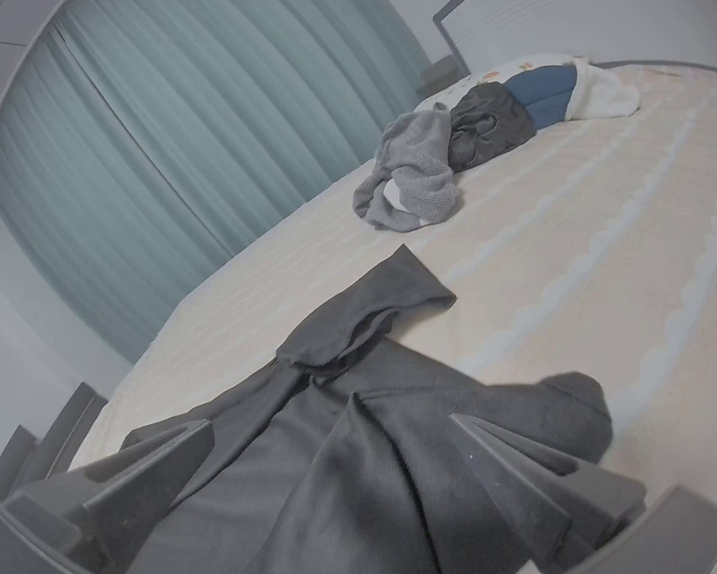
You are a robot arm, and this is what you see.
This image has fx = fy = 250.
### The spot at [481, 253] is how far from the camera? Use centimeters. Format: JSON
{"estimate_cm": 20.9}

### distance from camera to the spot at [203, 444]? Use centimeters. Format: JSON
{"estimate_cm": 7.0}

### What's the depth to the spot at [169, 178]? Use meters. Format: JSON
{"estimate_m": 1.199}

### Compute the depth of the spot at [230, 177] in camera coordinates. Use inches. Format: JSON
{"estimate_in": 50.8}

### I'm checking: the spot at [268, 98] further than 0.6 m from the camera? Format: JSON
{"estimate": true}

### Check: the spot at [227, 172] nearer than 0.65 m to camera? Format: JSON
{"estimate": false}

